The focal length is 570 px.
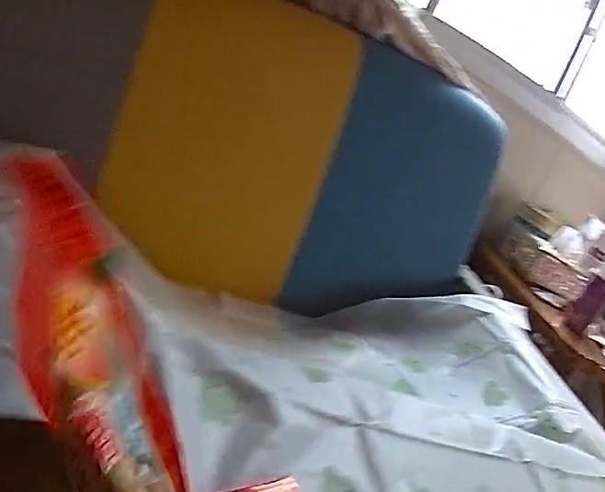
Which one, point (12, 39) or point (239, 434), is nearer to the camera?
point (239, 434)

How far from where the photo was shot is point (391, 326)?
1.05 metres

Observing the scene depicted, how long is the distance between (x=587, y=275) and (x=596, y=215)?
410 mm

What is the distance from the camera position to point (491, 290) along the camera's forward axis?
1.17 metres

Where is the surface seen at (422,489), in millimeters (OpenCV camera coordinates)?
(113, 206, 458)

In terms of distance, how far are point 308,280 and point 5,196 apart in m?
0.59

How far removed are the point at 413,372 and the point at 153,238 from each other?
0.49 meters

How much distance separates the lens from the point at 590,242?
1338 millimetres

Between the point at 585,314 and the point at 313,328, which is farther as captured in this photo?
the point at 585,314

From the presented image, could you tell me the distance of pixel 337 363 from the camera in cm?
84.5

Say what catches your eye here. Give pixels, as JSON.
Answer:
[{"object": "red snack bag", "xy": [91, 357]}]

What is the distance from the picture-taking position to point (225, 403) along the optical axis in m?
0.43

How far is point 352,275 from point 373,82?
1.215 feet

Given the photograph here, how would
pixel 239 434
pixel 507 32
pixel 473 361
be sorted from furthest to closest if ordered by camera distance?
pixel 507 32 → pixel 473 361 → pixel 239 434

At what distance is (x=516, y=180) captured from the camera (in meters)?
1.48

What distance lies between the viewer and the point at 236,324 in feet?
3.02

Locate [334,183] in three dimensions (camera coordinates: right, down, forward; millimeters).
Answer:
(59, -115, 1030)

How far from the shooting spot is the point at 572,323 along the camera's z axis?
1168 millimetres
